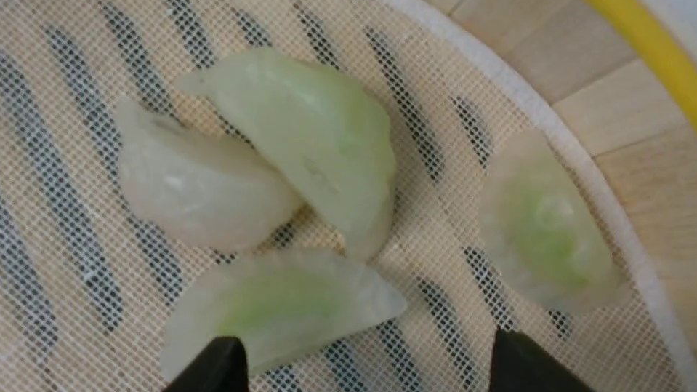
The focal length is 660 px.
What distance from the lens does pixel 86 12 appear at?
0.16 metres

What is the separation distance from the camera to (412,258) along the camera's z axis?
0.17m

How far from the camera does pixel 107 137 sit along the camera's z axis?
154 mm

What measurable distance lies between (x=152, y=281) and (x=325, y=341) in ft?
0.14

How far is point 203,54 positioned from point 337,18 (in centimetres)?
3.6

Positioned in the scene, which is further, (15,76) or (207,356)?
(15,76)

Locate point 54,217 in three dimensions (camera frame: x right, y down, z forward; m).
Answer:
(-0.067, 0.005, 0.150)

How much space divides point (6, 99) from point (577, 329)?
153 millimetres

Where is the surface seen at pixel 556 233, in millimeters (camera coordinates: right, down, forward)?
(54, 10, 171)

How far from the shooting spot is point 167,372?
152 mm

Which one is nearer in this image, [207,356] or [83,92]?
[207,356]

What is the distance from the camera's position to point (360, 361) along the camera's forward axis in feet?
0.53

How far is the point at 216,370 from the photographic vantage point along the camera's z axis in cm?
10.5

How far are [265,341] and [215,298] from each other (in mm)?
16

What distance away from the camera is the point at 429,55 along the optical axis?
175 mm

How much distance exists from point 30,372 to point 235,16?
96mm

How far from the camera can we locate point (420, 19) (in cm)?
17.5

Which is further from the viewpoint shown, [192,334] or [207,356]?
[192,334]

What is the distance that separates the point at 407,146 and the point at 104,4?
0.08 metres

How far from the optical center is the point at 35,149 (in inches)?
5.91

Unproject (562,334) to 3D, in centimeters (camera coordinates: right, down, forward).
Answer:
(5.6, 3.6, 17.5)
